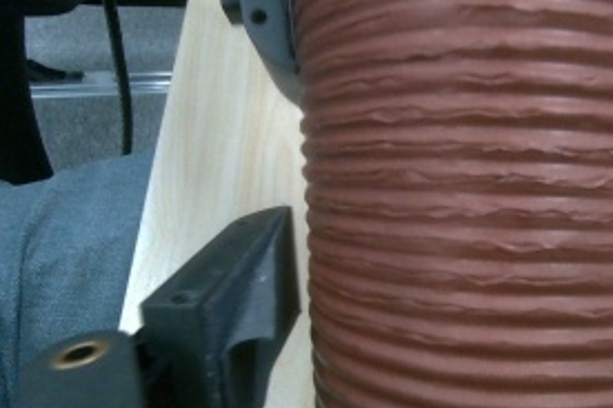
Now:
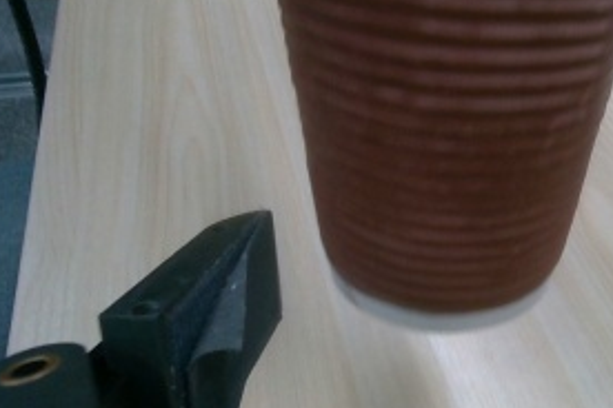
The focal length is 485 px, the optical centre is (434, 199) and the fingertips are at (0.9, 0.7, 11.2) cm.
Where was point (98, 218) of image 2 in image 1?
[200, 211]
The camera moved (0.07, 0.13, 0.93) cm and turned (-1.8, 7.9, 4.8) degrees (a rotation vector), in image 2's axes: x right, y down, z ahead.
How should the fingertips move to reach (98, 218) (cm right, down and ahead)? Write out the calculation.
Same point in image 1: (200, 211)
Lens distortion: small, but the shift is too small to rely on once the turn is undone
Depth ≈ 20.2 cm
Right of the camera = (x − centre x) × depth ÷ focal length = (98 − 434) × 20.2 ÷ 485 = -14.0 cm
Down from the camera = (y − centre y) × depth ÷ focal length = (218 − 199) × 20.2 ÷ 485 = 0.8 cm
Offset = (right, down, depth) − fingertips = (-14.0, 0.8, 20.2) − (0.9, 0.7, 11.2) = (-14.9, 0.1, 9.0) cm
Would the fingertips close on that exact spot? no
